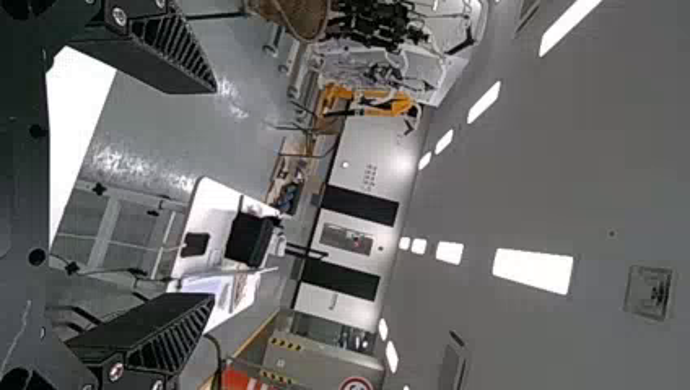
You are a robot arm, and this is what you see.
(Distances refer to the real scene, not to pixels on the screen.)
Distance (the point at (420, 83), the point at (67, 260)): 12.1 ft
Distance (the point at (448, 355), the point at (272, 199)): 9.5 ft
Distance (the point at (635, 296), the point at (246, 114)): 10.0 ft
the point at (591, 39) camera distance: 9.5 ft
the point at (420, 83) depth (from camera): 13.2 ft
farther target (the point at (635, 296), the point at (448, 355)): The point at (448, 355)
